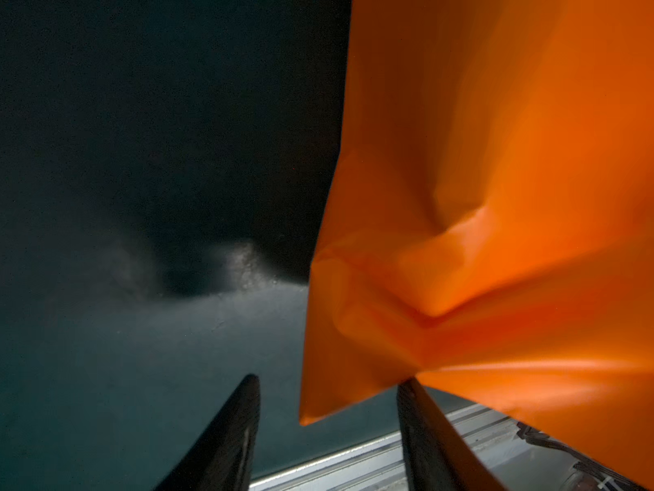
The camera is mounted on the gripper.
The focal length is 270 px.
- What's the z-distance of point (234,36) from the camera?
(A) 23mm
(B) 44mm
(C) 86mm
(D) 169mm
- (C) 86mm
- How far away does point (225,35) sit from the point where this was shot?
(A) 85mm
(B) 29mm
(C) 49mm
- (A) 85mm
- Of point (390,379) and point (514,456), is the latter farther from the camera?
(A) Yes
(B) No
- (A) Yes
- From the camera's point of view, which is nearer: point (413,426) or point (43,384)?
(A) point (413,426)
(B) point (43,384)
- (A) point (413,426)
